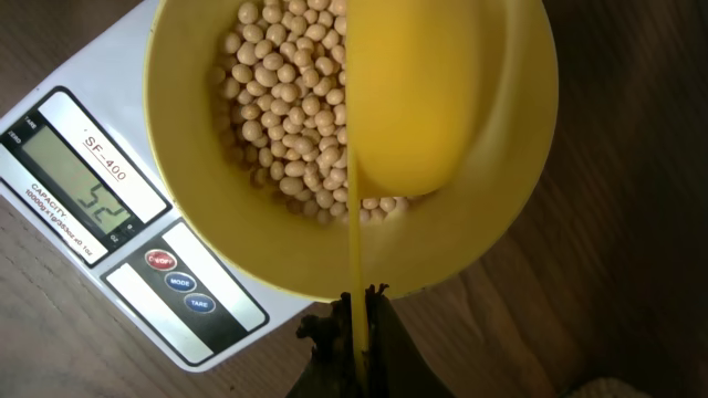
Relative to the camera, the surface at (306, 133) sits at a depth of 13.5 centimeters.
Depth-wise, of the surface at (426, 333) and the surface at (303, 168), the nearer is the surface at (303, 168).
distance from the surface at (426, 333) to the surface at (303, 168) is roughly 13.8 centimeters
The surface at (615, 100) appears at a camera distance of 19.6 centimeters.
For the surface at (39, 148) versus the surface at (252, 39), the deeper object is the surface at (39, 148).
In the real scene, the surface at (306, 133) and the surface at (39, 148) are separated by 12.3 centimeters, point to point.
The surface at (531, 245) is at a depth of 21.1 centimeters.
